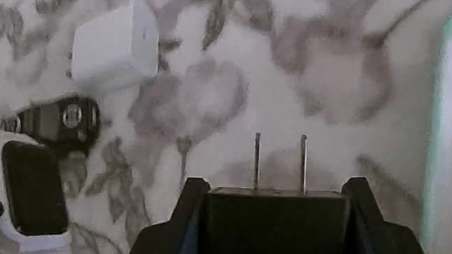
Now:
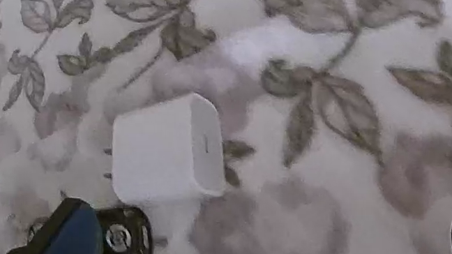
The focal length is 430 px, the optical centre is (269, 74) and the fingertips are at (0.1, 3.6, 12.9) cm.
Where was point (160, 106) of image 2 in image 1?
[111, 12]
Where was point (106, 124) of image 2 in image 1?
[70, 38]
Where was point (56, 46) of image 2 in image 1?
out of view
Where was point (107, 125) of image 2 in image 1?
[70, 38]
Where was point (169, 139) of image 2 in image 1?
[115, 31]
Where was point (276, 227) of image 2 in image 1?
[194, 96]
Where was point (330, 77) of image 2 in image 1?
out of view
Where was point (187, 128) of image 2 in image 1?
[129, 20]
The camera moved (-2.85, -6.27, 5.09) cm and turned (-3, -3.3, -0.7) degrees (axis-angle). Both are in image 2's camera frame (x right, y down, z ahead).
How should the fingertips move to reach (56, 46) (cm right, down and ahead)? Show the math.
Same point in image 1: out of view, so can't triangulate
Estimated depth ≈ 26.1 cm
Right of the camera ≈ -14.3 cm
Down from the camera ≈ -1.9 cm
From the fingertips = (right, down, depth) - fingertips = (-14.3, -1.9, 26.1) - (0.1, 3.6, 12.9) = (-14.4, -5.5, 13.2) cm
If I closed now, would that point be between the fingertips? no
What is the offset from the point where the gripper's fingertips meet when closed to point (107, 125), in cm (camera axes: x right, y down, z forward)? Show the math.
Same point in image 1: (70, 38)
Lens distortion: noticeable, but triangulation still works here
With the camera's turn undone = (70, 38) rotated by (3, 3.3, 0.7) degrees = (99, 14)
Parallax in y = 14 - 125 = -111 px
Pixels from centre = 14 - 74 = -60 px
Depth = (focal length · move down - pixels from centre · move ahead) / parallax = (430 · (-6.27) - (-60) · 5.09) / (-111) = (-2696.1 - (-305.4)) / (-111) = -2390.7 / (-111) = 21.5 cm
Right of the camera ≈ -8.7 cm
Down from the camera ≈ 2.7 cm
From the fingertips = (right, down, depth) - fingertips = (-8.7, 2.7, 21.5) - (0.1, 3.6, 12.9) = (-8.8, -0.9, 8.6) cm
If I closed now, would that point be between the fingertips? no
